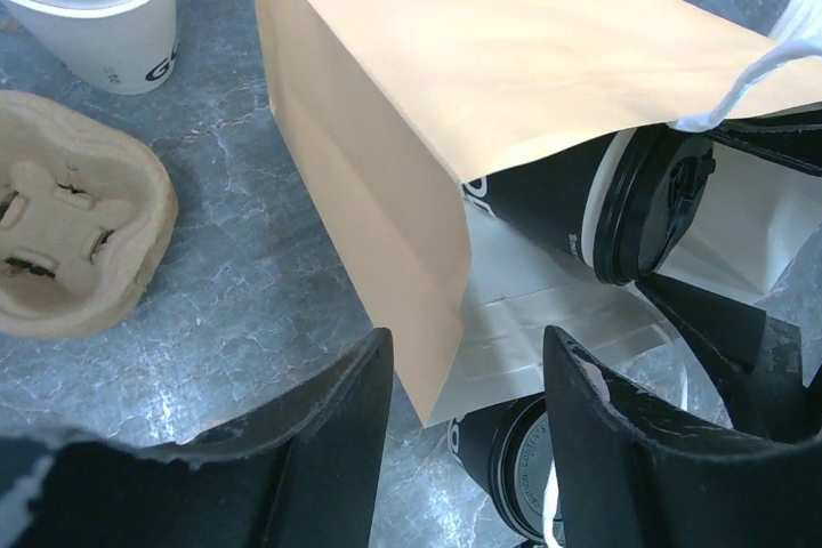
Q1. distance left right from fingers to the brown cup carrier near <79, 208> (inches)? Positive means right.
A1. -8.3

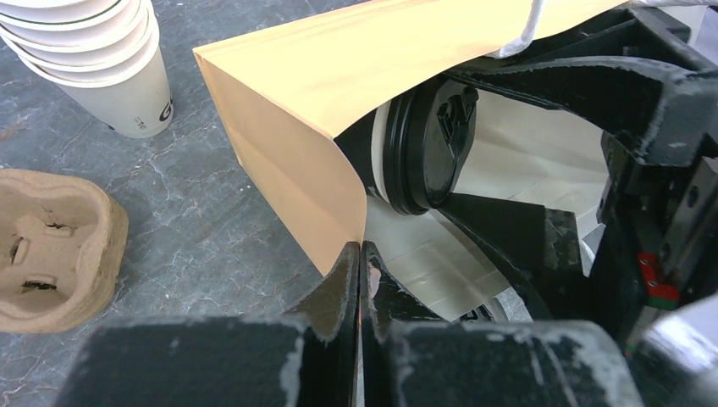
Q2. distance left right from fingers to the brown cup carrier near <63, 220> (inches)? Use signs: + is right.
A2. -8.9

